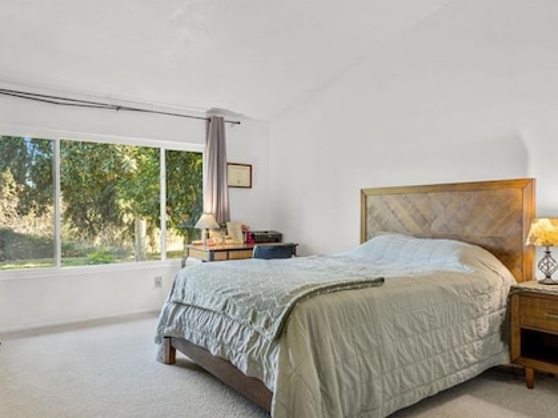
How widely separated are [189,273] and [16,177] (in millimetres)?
2352

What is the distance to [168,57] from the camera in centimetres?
420

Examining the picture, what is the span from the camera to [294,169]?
572 centimetres

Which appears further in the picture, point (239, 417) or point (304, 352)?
point (239, 417)

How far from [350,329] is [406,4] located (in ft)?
9.54

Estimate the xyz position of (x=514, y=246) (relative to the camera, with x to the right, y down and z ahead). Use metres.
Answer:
(1.80, 0.29, 3.54)

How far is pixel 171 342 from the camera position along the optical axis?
336 centimetres

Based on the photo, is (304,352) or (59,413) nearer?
(304,352)

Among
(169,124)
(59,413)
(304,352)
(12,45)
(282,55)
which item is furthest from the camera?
(169,124)

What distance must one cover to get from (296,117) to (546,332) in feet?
12.0

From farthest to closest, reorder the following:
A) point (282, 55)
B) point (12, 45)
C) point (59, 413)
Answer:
point (282, 55), point (12, 45), point (59, 413)

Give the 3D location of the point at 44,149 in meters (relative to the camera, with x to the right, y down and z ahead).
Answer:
(-2.38, -0.60, 4.51)

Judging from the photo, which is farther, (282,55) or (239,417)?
(282,55)

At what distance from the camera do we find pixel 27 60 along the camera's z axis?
153 inches

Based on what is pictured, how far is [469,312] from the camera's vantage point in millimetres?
2988

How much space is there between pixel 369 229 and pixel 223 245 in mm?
1620

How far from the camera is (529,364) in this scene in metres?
3.00

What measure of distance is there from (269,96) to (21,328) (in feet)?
11.8

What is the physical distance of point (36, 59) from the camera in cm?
389

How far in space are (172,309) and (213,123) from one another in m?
2.80

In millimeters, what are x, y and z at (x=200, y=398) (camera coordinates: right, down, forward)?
(-492, 1184, 2766)

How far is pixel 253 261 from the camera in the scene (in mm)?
3648

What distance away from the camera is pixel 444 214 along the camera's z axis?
4016 millimetres
